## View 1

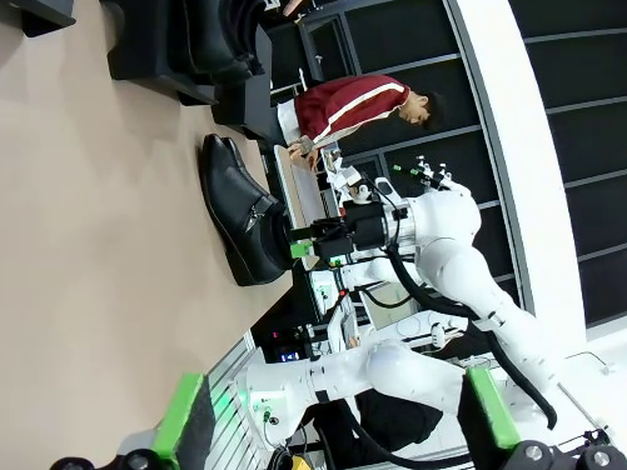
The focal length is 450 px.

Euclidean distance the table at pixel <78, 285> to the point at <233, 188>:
41 cm.
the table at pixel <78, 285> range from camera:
36 cm.
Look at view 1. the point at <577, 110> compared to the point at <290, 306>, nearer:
The point at <290, 306>.
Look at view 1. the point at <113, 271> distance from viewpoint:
42 cm.
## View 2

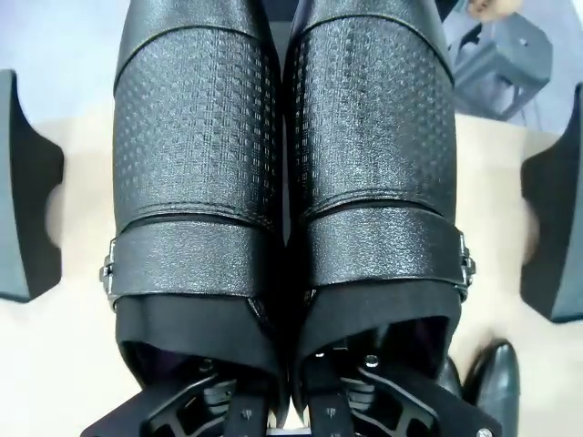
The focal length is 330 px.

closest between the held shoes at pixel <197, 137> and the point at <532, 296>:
The held shoes at pixel <197, 137>.
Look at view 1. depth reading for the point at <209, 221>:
73 cm.
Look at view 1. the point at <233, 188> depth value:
74 cm.
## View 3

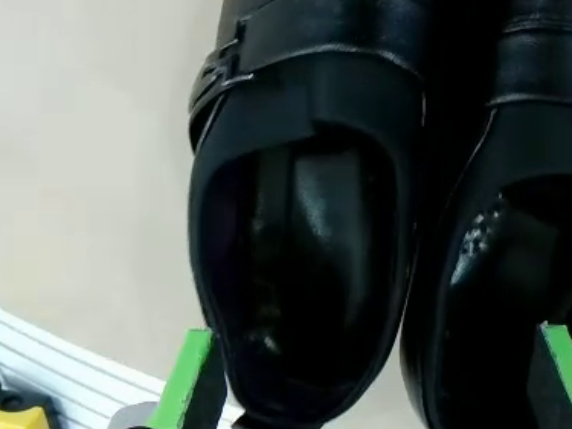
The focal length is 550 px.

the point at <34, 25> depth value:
25 cm.
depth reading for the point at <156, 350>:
29 cm.
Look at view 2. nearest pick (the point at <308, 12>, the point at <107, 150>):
The point at <308, 12>.
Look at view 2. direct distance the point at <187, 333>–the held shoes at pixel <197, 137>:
6 cm.
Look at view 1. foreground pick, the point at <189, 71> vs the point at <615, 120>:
The point at <189, 71>.
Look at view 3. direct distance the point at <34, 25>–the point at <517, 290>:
25 cm.
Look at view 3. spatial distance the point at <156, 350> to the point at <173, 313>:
3 cm.
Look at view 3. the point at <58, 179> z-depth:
27 cm.
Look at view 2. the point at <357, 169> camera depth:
10 cm.
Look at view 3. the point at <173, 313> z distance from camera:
28 cm.
